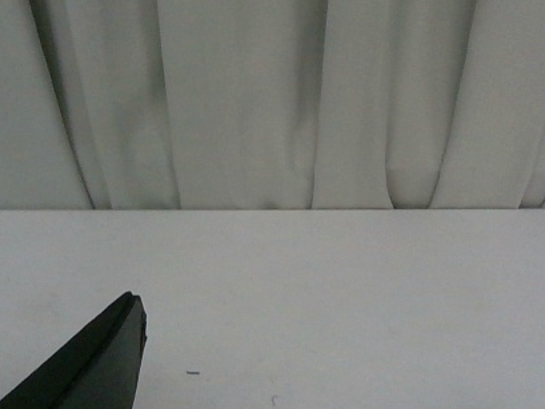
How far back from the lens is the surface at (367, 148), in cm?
51.2

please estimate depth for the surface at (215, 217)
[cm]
57.4

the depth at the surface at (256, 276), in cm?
49.3

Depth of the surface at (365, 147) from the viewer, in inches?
20.1

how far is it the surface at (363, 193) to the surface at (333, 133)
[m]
0.086

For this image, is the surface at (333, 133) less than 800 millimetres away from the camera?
Yes

